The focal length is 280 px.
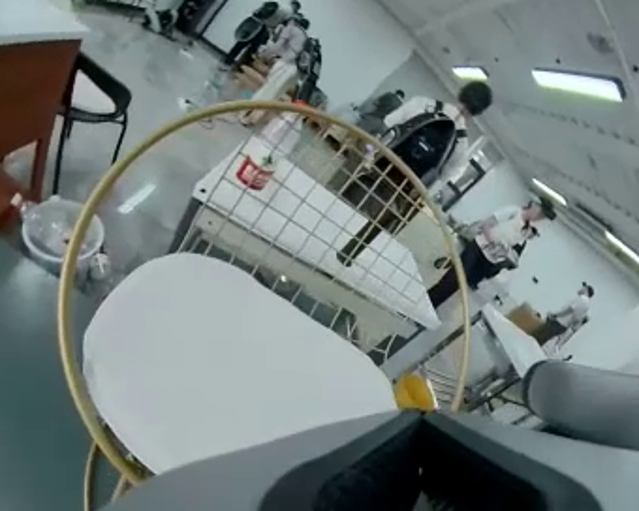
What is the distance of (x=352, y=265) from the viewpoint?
0.70 meters

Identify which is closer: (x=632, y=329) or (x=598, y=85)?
(x=632, y=329)

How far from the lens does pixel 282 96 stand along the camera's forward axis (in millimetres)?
3114

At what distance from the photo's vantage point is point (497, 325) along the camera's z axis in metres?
1.20

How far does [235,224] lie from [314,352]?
0.32 m

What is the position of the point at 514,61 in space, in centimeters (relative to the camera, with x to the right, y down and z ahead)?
(236.7, -272.0, 276.0)

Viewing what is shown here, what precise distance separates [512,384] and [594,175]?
4114mm

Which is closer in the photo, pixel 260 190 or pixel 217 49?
pixel 260 190

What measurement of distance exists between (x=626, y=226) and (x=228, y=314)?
5260 mm

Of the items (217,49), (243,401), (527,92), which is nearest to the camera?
(243,401)

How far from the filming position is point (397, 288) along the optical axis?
76.5cm

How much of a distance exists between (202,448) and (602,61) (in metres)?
3.35

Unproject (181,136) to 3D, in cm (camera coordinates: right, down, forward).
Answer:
(-117.5, -96.4, 230.9)

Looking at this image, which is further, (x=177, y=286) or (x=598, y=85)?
(x=598, y=85)

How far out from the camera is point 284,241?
623mm

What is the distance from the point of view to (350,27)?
177.54 inches

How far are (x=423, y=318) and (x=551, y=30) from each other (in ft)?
10.49

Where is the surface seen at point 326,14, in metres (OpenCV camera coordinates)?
(-0.185, -4.360, 4.413)

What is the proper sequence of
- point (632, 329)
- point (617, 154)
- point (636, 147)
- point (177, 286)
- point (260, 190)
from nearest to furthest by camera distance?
point (177, 286) → point (260, 190) → point (632, 329) → point (636, 147) → point (617, 154)

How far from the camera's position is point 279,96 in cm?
308.7

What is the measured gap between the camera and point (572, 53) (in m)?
1.69

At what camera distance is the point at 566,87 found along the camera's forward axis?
1739mm

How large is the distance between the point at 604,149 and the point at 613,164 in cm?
32.6
